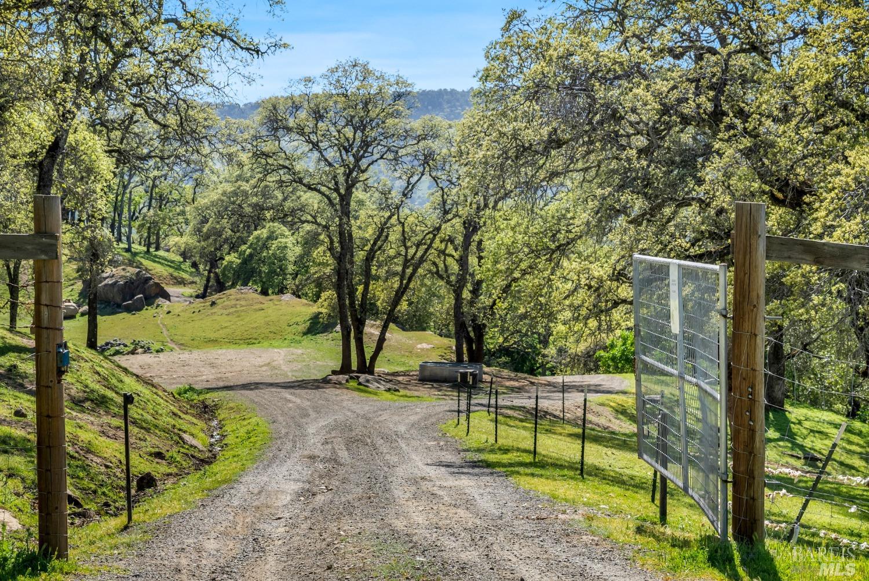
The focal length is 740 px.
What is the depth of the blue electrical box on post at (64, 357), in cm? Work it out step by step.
Edge pixels: (63, 341), (62, 373)
Real span ≈ 34.8 cm
Span in pixels = √((63 − 62)² + (373 − 341)²) = 32 px
Distance from the camera = focal length × real span / span in pixels = 740 × 34.8 / 32 = 804.7 cm
